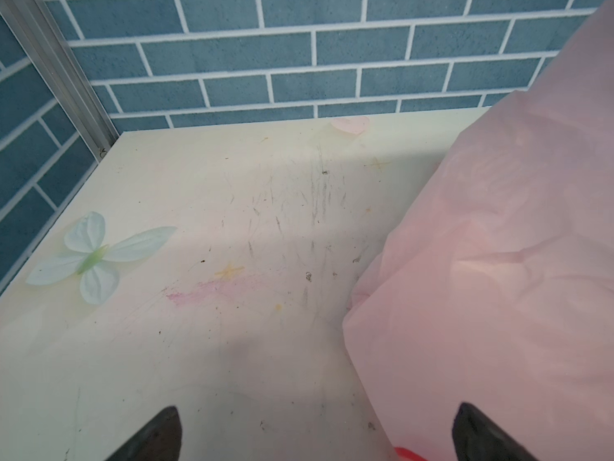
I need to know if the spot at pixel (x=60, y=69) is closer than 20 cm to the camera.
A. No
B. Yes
A
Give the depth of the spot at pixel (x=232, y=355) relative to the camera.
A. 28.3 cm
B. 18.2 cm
B
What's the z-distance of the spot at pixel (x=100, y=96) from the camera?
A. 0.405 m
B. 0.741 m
A
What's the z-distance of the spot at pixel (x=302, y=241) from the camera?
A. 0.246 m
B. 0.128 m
A
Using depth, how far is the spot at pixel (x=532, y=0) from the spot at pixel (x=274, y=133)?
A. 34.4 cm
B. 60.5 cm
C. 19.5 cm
A
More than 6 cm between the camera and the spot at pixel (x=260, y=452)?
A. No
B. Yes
B
